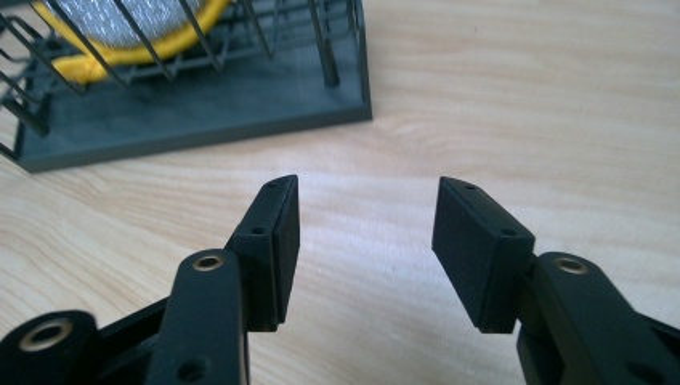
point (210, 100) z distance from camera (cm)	21.3
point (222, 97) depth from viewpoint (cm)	21.2
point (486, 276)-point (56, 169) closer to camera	point (486, 276)
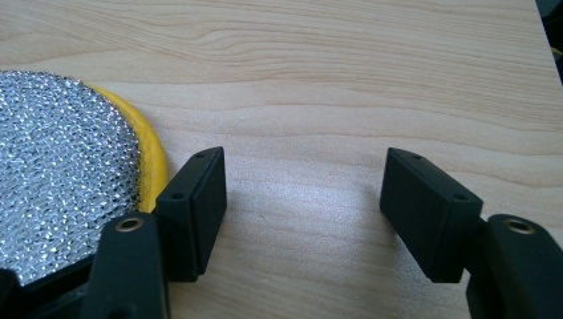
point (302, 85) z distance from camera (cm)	13.7
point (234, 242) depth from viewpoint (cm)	10.2
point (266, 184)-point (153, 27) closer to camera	point (266, 184)
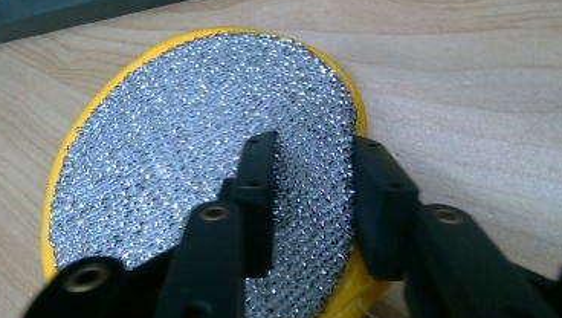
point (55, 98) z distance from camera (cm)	17.5
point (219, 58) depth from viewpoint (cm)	11.1
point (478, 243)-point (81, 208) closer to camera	point (478, 243)
